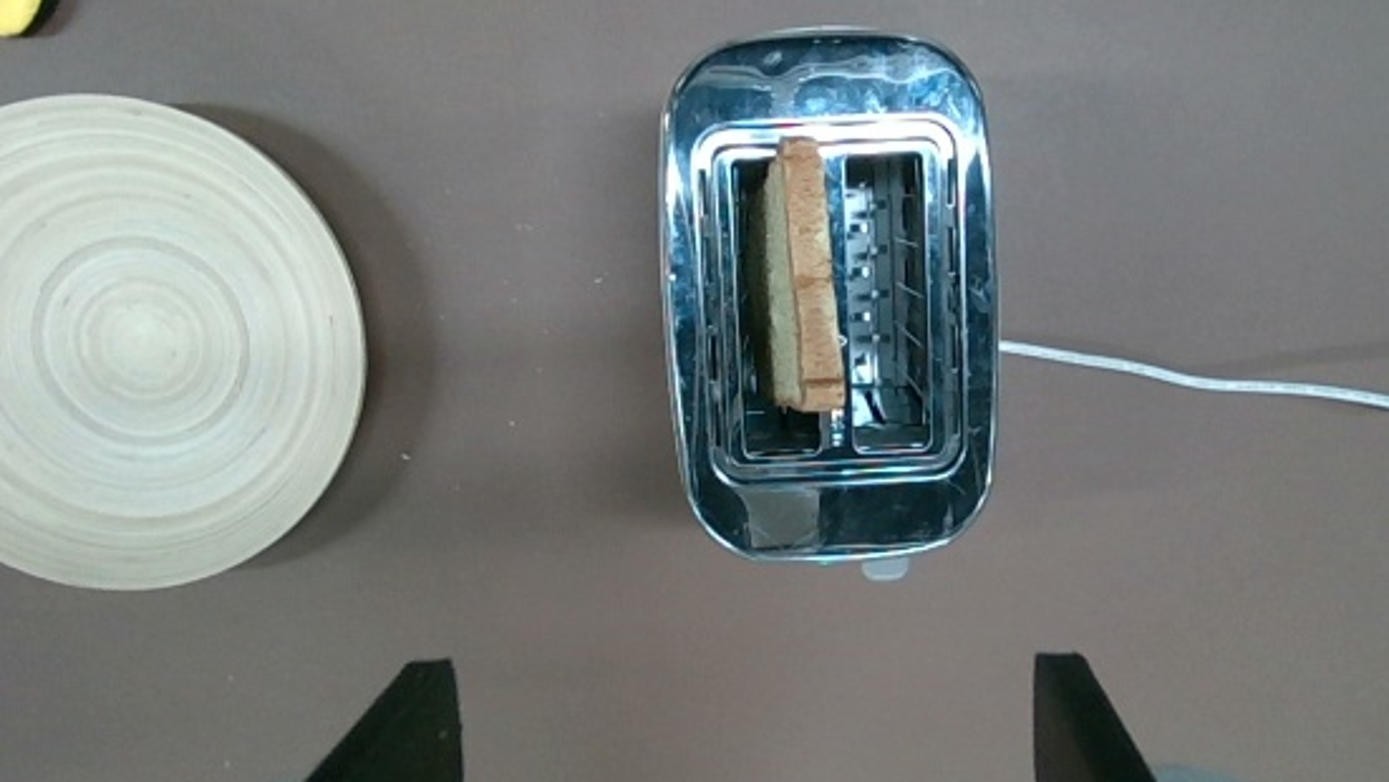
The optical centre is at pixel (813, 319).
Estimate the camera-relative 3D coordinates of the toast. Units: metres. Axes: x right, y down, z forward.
(-0.004, -0.019, 0.403)

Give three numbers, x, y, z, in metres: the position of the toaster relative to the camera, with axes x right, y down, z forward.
(0.008, 0.092, 0.462)

